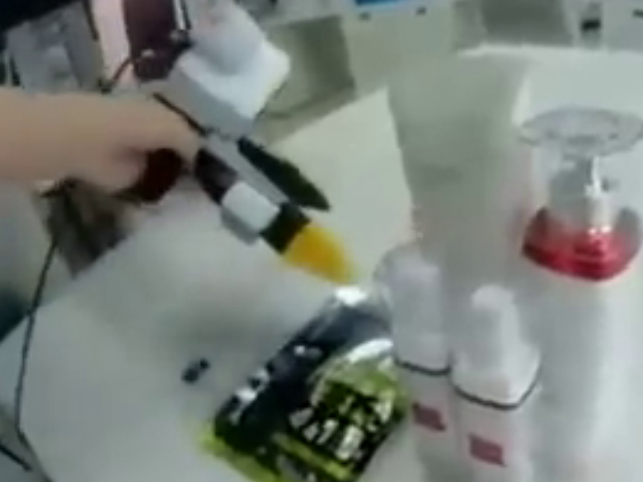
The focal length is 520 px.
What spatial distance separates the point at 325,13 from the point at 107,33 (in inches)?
98.69

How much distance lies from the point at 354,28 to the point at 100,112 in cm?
288.5

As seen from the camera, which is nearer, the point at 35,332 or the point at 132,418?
the point at 132,418

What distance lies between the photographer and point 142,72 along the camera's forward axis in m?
0.78

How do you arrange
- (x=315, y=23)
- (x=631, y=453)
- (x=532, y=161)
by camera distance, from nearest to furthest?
(x=532, y=161) → (x=631, y=453) → (x=315, y=23)

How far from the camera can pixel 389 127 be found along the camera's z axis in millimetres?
734

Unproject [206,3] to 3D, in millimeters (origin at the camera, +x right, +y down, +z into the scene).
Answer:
(-171, -328, 660)

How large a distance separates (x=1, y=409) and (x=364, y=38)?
2854 millimetres

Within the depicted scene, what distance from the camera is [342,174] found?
24.41 inches

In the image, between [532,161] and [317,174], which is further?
[317,174]

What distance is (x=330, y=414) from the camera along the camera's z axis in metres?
0.29

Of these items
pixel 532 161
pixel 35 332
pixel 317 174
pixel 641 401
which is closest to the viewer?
pixel 532 161

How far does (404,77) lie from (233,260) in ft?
1.13

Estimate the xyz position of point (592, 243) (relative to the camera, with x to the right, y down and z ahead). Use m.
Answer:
(0.089, -0.002, 0.158)

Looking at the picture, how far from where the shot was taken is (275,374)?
0.34 meters

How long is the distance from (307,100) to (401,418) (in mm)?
3547

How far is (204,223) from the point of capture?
61.7 cm

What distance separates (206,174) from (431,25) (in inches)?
99.91

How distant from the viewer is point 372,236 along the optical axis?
0.47 meters

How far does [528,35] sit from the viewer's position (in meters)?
1.89

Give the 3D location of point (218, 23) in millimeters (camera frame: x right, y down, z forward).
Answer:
(-69, -136, 305)

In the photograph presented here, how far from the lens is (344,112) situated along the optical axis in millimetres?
871

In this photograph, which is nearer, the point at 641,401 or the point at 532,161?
the point at 532,161
